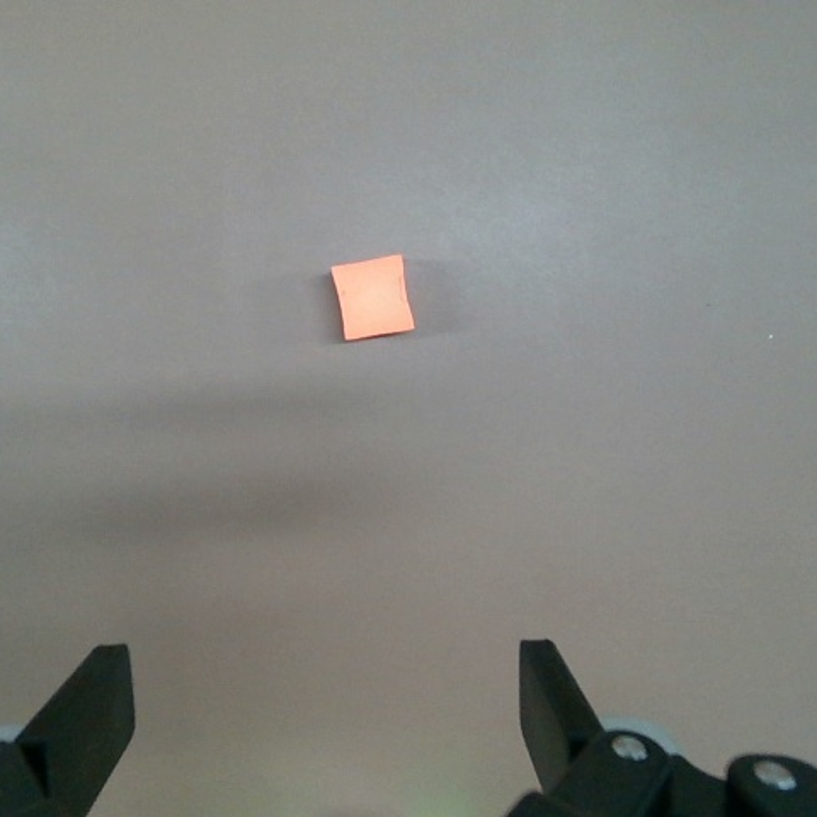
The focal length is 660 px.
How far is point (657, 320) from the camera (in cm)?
60.4
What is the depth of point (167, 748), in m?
0.687
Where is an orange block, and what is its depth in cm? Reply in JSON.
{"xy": [371, 290], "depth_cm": 56.7}
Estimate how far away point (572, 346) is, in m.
0.612
